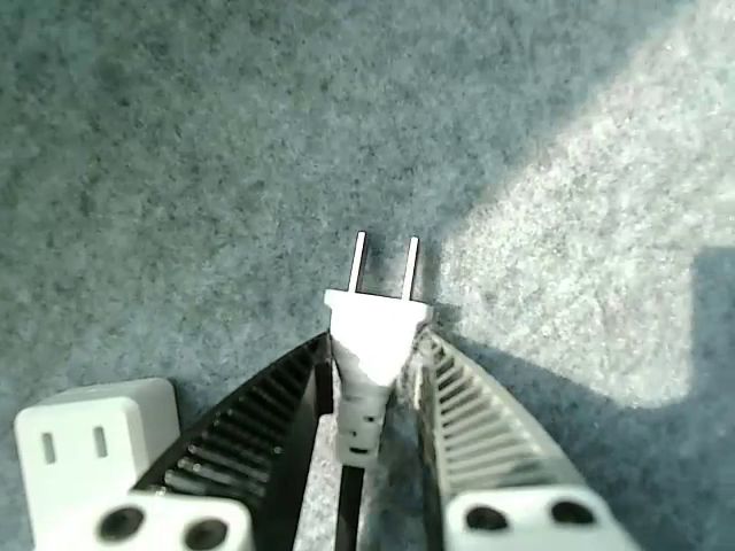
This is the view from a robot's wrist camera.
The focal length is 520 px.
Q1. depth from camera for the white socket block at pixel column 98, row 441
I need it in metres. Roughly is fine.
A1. 0.11m

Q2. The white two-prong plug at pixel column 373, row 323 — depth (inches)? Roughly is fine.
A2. 5in

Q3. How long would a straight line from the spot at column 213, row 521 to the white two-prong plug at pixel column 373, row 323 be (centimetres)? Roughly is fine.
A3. 6cm

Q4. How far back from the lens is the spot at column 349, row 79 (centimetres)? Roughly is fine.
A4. 13cm

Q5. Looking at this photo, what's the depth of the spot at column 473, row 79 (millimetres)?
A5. 126mm

